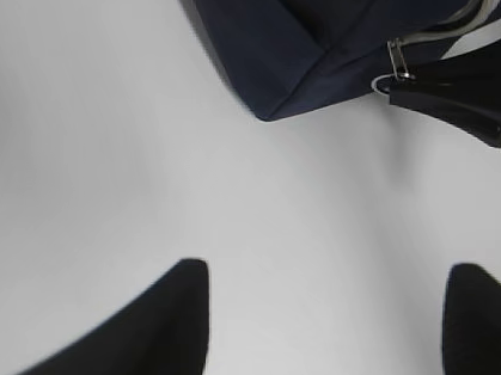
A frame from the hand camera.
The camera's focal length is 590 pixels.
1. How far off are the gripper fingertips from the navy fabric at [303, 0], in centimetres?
19.6 centimetres
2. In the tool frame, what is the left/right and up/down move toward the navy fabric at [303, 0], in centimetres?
left: 1.3 centimetres, up: 4.8 centimetres
